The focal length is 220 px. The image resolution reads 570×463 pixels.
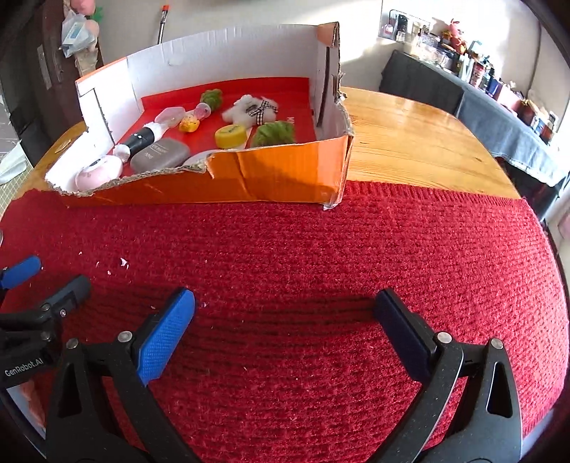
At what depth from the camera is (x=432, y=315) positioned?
3.95 inches

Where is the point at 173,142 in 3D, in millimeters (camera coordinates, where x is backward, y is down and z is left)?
(-166, -75, 96)

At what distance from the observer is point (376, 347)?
94 millimetres

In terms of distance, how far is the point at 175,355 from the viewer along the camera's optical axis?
0.091m

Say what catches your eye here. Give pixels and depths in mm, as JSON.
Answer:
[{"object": "wooden table", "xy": [410, 132], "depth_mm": 235}, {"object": "yellow cap", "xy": [231, 135], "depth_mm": 180}, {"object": "orange cardboard box", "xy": [228, 182], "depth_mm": 117}, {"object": "white plush", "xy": [253, 107], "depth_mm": 218}, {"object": "pink round case", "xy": [96, 173], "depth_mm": 136}, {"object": "grey case", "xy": [159, 154], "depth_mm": 155}]

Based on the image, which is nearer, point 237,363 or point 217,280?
point 237,363

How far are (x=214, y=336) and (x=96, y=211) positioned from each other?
0.162 meters

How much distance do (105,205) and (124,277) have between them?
0.083 m

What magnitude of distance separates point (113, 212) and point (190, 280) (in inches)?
4.15

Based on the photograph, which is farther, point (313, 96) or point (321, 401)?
point (313, 96)

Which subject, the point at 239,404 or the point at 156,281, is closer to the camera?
the point at 239,404

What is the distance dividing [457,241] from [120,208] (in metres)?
0.274

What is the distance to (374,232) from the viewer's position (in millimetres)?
135

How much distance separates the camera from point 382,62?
0.870 meters

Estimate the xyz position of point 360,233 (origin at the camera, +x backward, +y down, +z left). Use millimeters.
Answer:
(-135, 4, -49)

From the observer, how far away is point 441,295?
10.7cm

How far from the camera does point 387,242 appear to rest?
13.1cm

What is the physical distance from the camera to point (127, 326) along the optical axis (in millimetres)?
97
